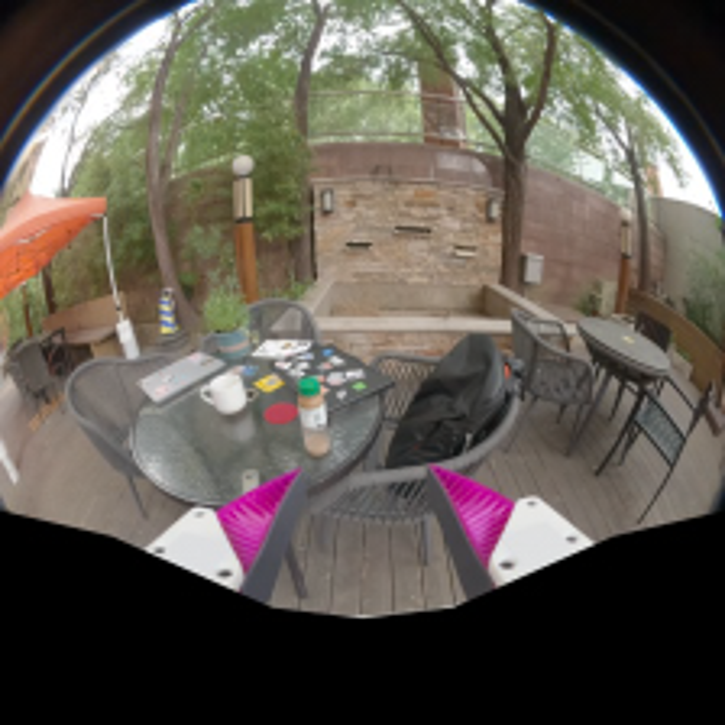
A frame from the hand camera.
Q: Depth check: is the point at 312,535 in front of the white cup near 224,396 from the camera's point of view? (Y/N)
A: N
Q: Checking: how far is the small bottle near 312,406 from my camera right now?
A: 52.4 cm
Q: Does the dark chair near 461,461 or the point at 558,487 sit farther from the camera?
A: the point at 558,487
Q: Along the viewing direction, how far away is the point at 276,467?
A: 53.3 cm
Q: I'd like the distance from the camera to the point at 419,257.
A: 355.7 cm
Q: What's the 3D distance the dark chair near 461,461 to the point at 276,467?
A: 39.2 cm
